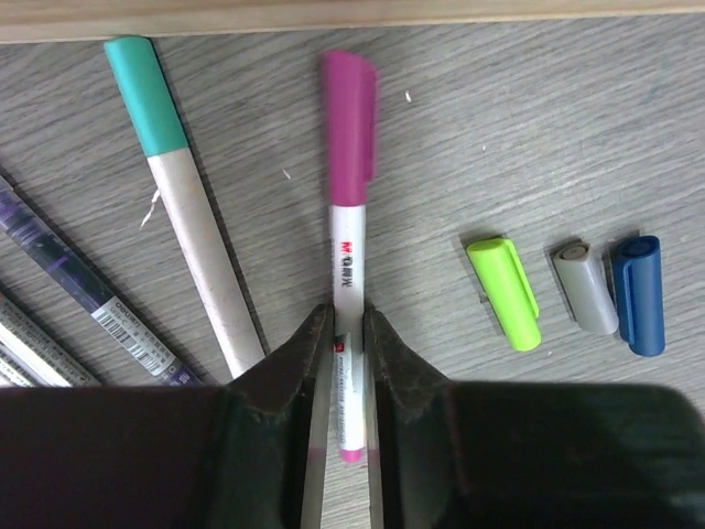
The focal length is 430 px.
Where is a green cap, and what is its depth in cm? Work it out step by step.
Position in the image: (505, 292)
Endpoints: (485, 237), (535, 347)
Size in pixels = sqrt((535 - 485)^2 + (347 - 237)^2) = 121 px
Physical size: about 4.2 cm
Depth = focal length * physical size / size in pixels = 430 * 4.2 / 121 = 14.9 cm
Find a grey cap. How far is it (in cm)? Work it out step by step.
Position in the image: (586, 289)
Endpoints: (568, 243), (606, 334)
Size in pixels = sqrt((606 - 568)^2 + (334 - 243)^2) = 99 px
Physical size: about 3.3 cm
Depth = focal length * physical size / size in pixels = 430 * 3.3 / 99 = 14.3 cm
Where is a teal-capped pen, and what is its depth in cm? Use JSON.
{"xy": [193, 254], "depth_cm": 13.3}
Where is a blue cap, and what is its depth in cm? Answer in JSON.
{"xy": [640, 297], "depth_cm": 13.8}
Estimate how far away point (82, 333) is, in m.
0.153
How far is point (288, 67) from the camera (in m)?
0.122
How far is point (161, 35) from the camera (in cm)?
11.8
